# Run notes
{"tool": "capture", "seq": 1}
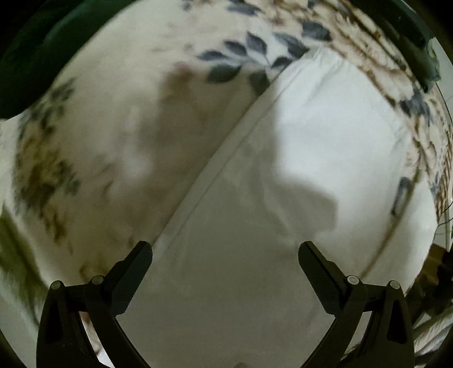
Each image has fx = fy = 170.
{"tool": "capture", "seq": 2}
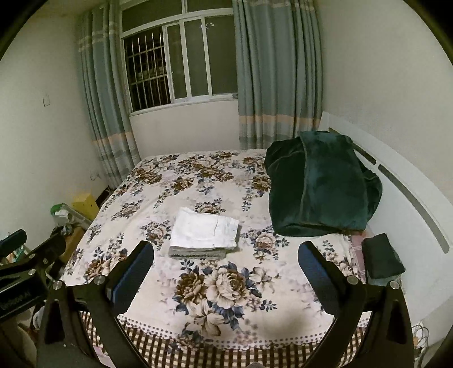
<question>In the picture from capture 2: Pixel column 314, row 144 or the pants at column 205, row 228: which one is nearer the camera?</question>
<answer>pants at column 205, row 228</answer>
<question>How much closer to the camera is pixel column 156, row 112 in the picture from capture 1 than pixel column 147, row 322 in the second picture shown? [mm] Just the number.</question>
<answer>351</answer>
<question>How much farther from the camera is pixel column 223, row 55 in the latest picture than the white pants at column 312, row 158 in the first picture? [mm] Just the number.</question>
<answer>1219</answer>
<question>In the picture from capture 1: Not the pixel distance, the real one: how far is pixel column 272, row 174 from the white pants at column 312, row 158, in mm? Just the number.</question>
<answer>36</answer>
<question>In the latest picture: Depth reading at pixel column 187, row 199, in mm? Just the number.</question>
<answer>1062</answer>
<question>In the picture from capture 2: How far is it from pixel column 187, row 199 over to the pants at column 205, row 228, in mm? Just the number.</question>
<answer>364</answer>
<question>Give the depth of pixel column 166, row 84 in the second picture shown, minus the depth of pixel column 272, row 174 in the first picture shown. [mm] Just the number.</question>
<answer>1448</answer>
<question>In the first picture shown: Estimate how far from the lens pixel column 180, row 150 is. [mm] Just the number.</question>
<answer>119</answer>
